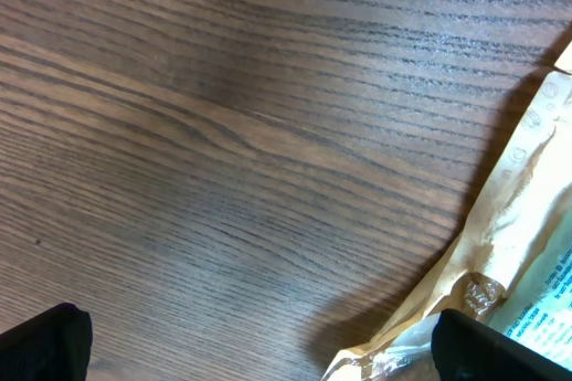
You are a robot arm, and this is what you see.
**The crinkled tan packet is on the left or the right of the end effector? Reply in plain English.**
Easy: right.

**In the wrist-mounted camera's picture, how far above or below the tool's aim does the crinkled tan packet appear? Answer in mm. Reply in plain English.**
Jog 23 mm up.

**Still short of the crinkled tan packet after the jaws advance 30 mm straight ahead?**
Yes.

